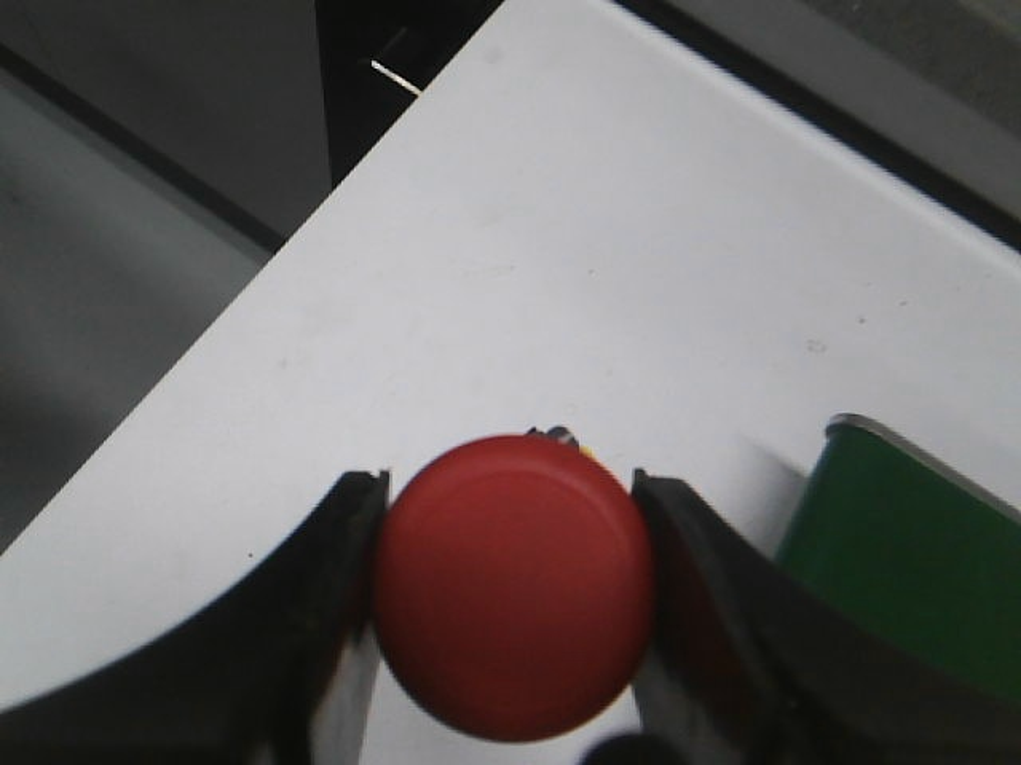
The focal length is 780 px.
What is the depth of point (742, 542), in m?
0.100
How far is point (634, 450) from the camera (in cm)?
34.4
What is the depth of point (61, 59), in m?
1.044
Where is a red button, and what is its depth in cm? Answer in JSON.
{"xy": [512, 585], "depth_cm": 10.1}
